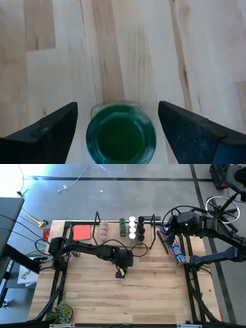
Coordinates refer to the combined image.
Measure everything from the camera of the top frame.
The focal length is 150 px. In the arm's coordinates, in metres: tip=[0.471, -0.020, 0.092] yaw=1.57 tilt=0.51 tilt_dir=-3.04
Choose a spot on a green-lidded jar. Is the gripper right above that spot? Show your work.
Green-lidded jar: pixel (121, 135)
Spot straight below the gripper: (117, 107)
Offset right in the picture ≈ 0.001 m
Offset up in the picture ≈ -0.017 m
Picture right, in the arm's axes = (cos(yaw), sin(yaw)) = (cos(1.57), sin(1.57)) = (0.001, 1.000)
Picture up, in the arm's axes = (-sin(yaw), cos(yaw)) = (-1.000, 0.001)
Move = offset right × picture right + offset up × picture up = 0.001 × (0.001, 1.000) + (-0.017) × (-1.000, 0.001) = (0.017, 0.001) m
New position = tip + move = (0.471, -0.020) + (0.017, 0.001) = (0.488, -0.019) m
Distance to move = √(0.017² + 0.001²) = 0.017 m
Lined up (within 0.02 m)? 0.017 < 0.02, so yes
